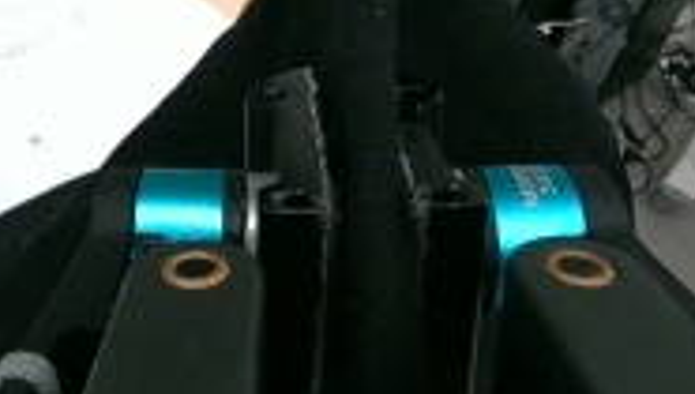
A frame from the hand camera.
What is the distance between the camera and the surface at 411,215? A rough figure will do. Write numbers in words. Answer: Three inches.
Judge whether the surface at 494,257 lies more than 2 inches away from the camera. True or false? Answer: True.
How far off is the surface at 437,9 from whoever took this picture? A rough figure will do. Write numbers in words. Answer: Five inches.
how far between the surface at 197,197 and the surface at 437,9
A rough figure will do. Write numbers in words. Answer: Three inches.
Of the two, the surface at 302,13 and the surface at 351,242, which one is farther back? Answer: The surface at 302,13.
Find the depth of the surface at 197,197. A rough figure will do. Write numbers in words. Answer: Three inches.
